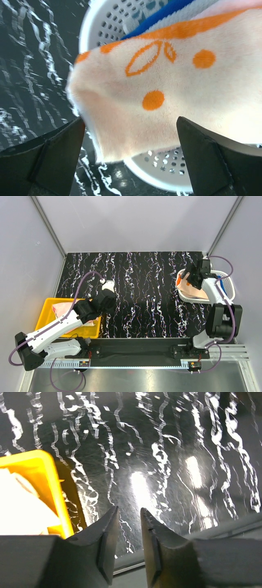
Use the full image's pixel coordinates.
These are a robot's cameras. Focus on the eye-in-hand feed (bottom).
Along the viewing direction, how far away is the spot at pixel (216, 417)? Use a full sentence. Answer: Looking through the camera, the spot at pixel (216, 417) is about 330 millimetres away.
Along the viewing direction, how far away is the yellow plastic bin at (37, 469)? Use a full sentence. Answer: Looking through the camera, the yellow plastic bin at (37, 469) is about 290 millimetres away.
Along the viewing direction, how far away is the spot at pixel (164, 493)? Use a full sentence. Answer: Looking through the camera, the spot at pixel (164, 493) is about 328 millimetres away.
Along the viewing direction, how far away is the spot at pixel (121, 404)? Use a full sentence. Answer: Looking through the camera, the spot at pixel (121, 404) is about 306 millimetres away.
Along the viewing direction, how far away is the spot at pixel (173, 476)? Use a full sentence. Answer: Looking through the camera, the spot at pixel (173, 476) is about 328 millimetres away.
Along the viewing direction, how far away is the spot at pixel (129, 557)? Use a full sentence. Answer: Looking through the camera, the spot at pixel (129, 557) is about 329 millimetres away.
